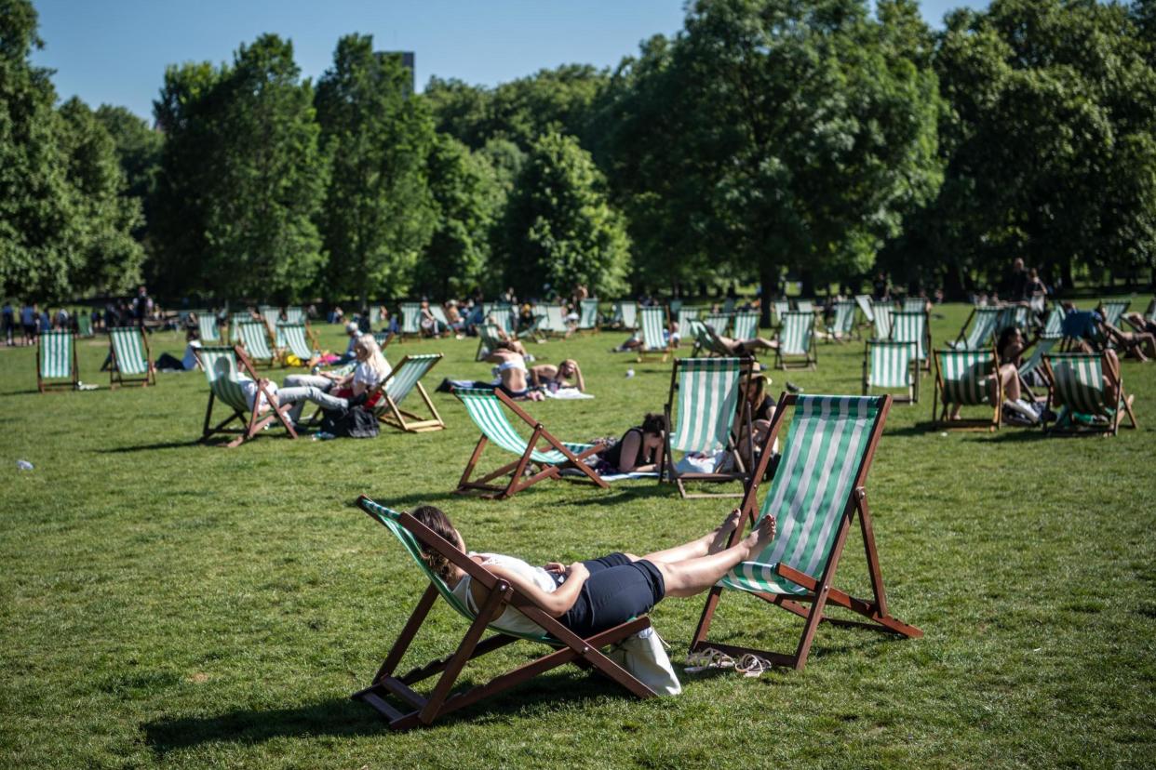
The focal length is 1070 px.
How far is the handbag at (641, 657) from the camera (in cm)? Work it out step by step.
Endpoints: (638, 631), (671, 696)
Physical span ≈ 31.1 cm
Apparent span = √((671 - 638)² + (696 - 631)²) = 73 px
Depth = focal length × physical span / apparent span = 1070 × 31.1 / 73 = 455.8 cm
